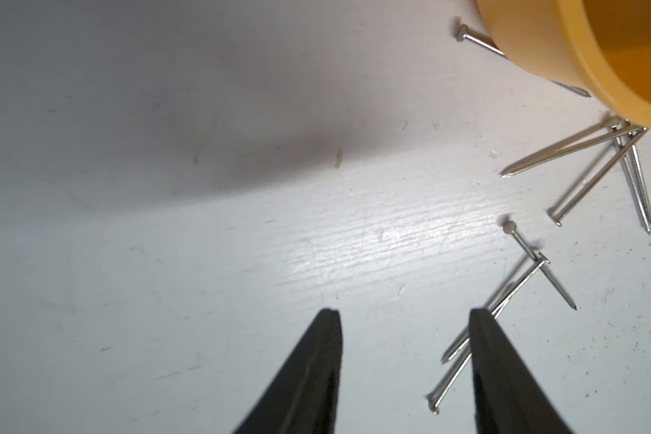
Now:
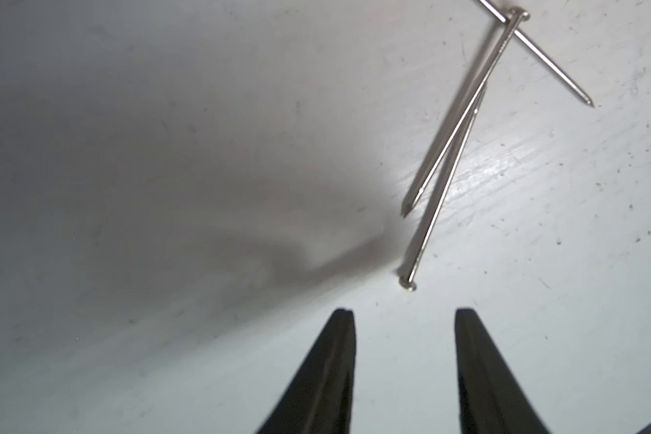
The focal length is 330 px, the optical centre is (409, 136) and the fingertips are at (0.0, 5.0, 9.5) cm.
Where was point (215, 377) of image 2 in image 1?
out of view
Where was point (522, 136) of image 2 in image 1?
[527, 321]
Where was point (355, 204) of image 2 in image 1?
[414, 351]
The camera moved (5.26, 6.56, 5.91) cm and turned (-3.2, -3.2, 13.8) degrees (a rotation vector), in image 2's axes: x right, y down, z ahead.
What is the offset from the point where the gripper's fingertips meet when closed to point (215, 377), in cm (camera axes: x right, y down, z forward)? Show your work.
In image 1: out of view, so can't triangulate
Depth ≈ 10.9 cm
Right of the camera ≈ -6.4 cm
Down from the camera ≈ 7.5 cm
From the fingertips = (right, down, depth) - fingertips = (-6.4, 7.5, 10.9) - (0.0, 5.0, 9.5) = (-6.4, 2.5, 1.4) cm
If I closed now, would that point be between the fingertips? no
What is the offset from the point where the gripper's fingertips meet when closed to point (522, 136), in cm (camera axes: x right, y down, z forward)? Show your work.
In image 1: (527, 321)
Lens distortion: small, but non-square pixels can throw off triangulation
Depth ≈ 12.1 cm
Right of the camera = (x - centre x) * depth / focal length = (522 - 409) * 12.1 / 330 = 4.1 cm
Down from the camera = (y - centre y) * depth / focal length = (136 - 136) * 12.1 / 330 = 0.0 cm
From the fingertips = (right, down, depth) - fingertips = (4.1, 0.0, 12.1) - (0.0, 5.0, 9.5) = (4.1, -5.0, 2.6) cm
If I closed now, would that point be between the fingertips? no
